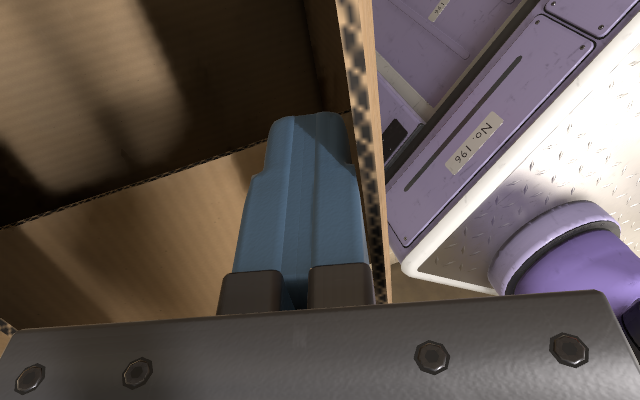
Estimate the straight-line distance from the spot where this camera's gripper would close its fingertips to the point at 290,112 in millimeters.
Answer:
291

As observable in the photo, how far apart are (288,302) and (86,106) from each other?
33.0 centimetres

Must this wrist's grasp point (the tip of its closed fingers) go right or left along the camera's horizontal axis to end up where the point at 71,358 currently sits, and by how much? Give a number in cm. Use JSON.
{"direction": "left", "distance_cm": 3.8}

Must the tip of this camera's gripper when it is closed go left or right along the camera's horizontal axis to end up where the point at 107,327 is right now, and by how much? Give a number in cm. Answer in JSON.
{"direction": "left", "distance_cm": 3.4}

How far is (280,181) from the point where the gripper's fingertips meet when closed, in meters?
0.03

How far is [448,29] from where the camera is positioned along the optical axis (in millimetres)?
658

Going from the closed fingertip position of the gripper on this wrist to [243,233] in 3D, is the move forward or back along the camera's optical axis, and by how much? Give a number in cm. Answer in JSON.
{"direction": "back", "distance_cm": 4.0}

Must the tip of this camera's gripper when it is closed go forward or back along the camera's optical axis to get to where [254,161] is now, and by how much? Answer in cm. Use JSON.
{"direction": "forward", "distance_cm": 14.0}

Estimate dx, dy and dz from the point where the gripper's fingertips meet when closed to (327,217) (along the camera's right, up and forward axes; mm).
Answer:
(2, -14, -42)

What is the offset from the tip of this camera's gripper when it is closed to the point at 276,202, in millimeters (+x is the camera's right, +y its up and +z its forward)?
(-9, -11, -36)

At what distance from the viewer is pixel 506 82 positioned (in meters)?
0.53

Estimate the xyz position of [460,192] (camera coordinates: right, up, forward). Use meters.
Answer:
(0.173, 0.009, 0.541)

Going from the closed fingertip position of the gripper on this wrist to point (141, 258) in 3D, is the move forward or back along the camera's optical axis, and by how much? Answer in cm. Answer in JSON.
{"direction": "forward", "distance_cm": 16.3}

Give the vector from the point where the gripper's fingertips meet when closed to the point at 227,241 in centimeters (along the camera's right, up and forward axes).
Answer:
(-6.4, -4.0, 17.8)

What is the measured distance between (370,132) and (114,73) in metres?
0.31

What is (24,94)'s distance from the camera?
326mm

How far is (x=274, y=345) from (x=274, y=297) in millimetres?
13

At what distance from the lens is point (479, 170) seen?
52.7 centimetres

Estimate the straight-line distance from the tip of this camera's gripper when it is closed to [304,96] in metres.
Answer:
0.29

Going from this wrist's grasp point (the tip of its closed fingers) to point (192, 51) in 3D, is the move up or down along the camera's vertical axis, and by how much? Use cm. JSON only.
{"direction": "up", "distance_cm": 10.6}
